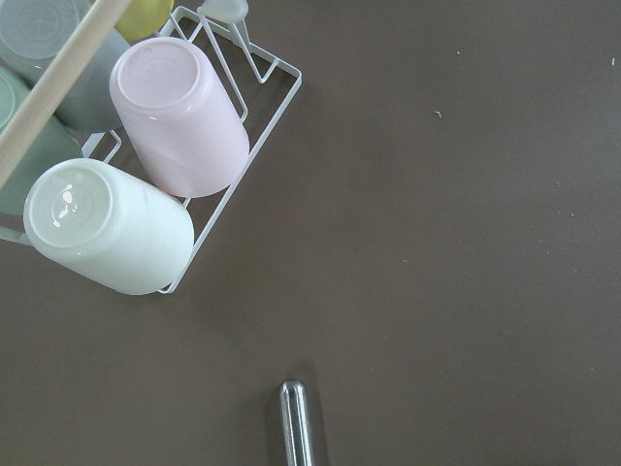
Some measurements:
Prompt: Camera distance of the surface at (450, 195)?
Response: 0.401 metres.

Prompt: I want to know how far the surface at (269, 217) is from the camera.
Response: 0.396 metres.

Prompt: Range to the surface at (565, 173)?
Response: 0.406 metres.

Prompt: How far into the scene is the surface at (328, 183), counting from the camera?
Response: 0.401 metres.

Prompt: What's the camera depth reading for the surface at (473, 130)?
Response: 0.410 metres.

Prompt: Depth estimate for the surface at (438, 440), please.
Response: 0.373 metres.

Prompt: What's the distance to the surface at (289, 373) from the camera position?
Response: 0.378 metres.

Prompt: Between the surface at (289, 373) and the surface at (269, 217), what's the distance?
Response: 0.133 metres.

